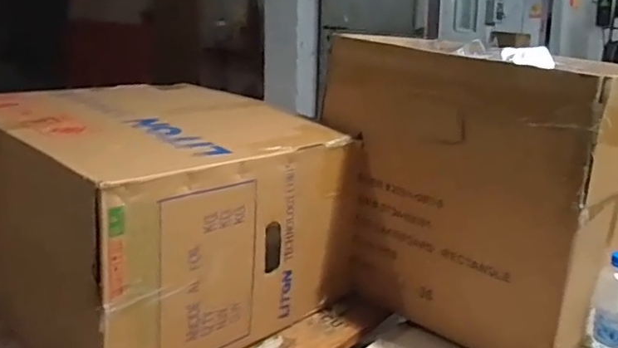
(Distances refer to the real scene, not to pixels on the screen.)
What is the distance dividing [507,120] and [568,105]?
88 millimetres

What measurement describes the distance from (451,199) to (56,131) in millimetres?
602

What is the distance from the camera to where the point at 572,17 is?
2552mm

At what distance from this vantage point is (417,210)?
3.064ft

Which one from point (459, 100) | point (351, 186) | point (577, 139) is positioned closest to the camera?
point (577, 139)

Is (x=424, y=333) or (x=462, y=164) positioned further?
(x=424, y=333)

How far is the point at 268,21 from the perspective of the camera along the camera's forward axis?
2.878 meters

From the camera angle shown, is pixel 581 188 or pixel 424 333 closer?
pixel 581 188

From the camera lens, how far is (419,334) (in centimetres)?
96.3

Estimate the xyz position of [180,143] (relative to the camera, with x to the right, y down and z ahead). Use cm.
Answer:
(-18.0, -4.7, 85.9)

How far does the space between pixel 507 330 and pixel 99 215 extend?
0.601m

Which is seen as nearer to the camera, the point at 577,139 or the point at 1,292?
the point at 577,139

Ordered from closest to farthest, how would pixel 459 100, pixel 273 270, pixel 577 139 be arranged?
1. pixel 577 139
2. pixel 459 100
3. pixel 273 270

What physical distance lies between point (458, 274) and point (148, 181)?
49.3 cm

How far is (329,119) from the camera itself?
1043 mm

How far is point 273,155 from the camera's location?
0.857m

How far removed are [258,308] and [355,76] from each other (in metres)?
0.410

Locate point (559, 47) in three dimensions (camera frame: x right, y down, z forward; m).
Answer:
(1.255, -0.629, 2.596)

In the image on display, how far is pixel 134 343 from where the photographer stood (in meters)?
0.772

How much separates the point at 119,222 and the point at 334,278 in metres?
0.449

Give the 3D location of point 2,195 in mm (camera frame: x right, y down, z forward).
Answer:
(-444, 27, 930)

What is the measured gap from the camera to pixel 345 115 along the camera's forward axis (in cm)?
100.5

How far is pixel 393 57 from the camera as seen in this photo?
895 mm
